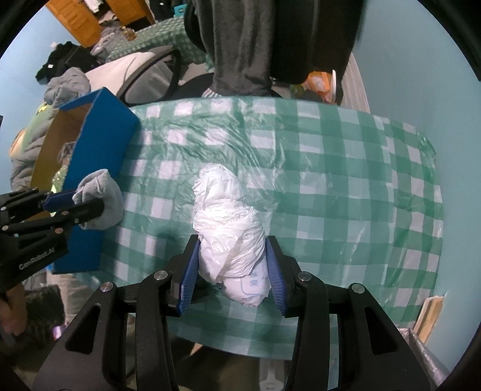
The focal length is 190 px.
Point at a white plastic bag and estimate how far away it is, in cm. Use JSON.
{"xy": [228, 226], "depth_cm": 10.1}
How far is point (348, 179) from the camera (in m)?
0.215
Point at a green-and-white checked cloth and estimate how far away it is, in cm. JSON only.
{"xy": [344, 186], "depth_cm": 21.4}
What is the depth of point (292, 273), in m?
0.077
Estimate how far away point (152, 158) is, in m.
0.281
